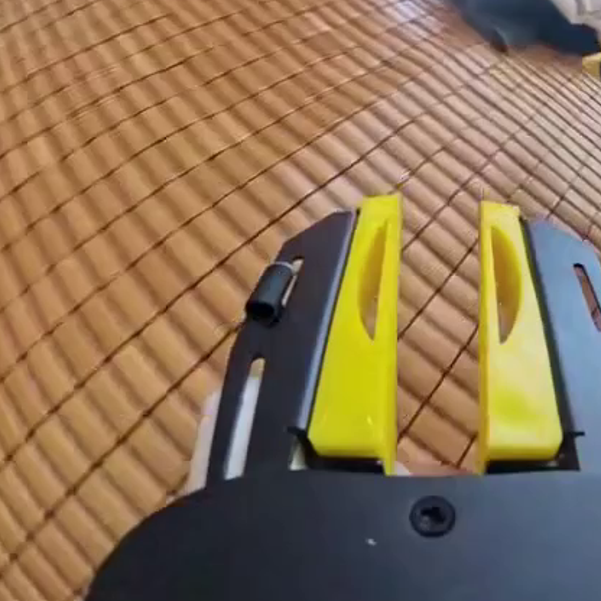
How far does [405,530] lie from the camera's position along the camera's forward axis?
0.052 meters

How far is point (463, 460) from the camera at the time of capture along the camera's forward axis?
0.816ft

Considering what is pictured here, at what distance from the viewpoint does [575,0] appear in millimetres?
354

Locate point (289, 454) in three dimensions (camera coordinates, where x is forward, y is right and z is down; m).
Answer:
(0.071, -0.003, 0.026)

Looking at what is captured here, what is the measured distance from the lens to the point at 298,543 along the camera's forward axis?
0.180 feet

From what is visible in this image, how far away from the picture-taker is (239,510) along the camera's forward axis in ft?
0.198

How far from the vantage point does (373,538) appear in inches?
2.08

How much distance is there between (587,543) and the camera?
0.138ft

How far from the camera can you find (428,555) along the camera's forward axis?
0.049 metres

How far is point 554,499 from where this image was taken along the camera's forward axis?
0.157 ft
